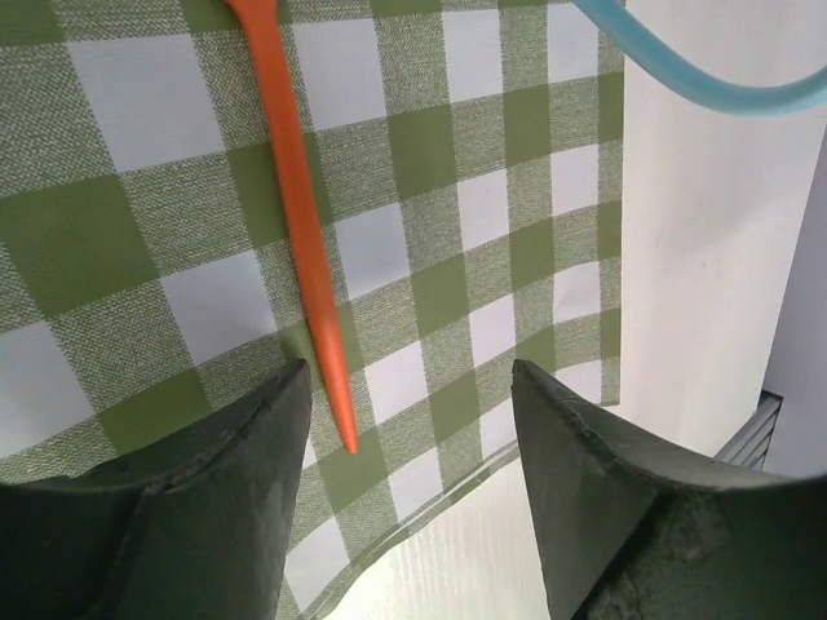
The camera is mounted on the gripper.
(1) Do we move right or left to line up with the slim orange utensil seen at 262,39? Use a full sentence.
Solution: The lateral correction needed for the slim orange utensil seen at 262,39 is to the left.
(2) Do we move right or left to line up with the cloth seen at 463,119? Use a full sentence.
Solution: The lateral correction needed for the cloth seen at 463,119 is to the right.
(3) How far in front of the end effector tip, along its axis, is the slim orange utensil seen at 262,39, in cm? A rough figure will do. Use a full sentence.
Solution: Counting only the direction the gripper points, the slim orange utensil seen at 262,39 is ahead of the jaw tips by 4 centimeters.
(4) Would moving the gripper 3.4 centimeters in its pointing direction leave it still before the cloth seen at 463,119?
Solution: Yep
